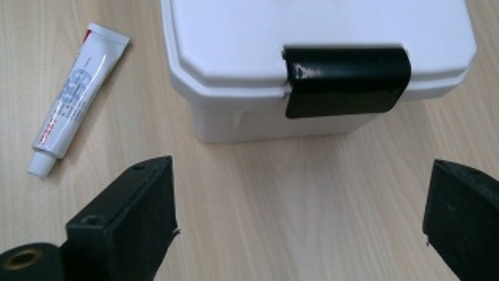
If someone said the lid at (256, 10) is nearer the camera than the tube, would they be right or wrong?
Right.
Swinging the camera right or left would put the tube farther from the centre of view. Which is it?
Right.
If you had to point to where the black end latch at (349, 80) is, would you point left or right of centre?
Right.
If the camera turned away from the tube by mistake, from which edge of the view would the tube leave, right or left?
Left.
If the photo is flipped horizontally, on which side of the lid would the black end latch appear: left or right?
Left.
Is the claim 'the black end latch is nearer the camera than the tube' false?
No.
